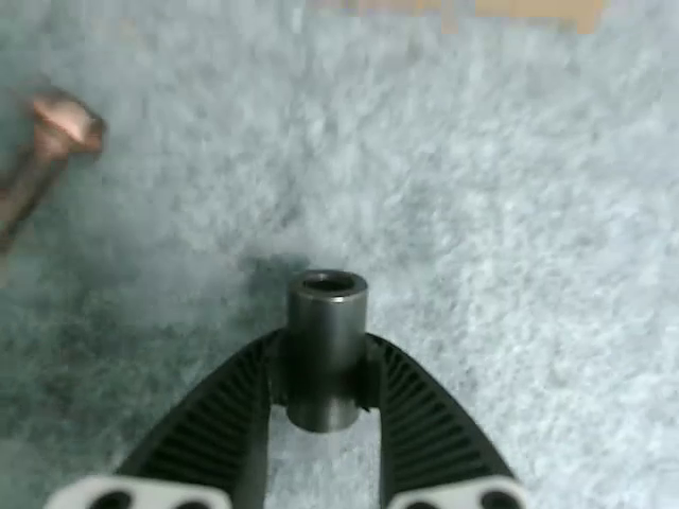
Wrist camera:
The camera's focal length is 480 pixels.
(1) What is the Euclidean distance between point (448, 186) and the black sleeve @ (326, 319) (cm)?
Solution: ~5.4 cm
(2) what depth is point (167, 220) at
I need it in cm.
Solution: It's 12.8 cm away.
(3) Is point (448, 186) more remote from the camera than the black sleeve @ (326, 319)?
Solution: yes
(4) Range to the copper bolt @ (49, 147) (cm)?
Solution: I'd estimate 11.8 cm.
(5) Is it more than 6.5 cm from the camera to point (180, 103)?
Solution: yes
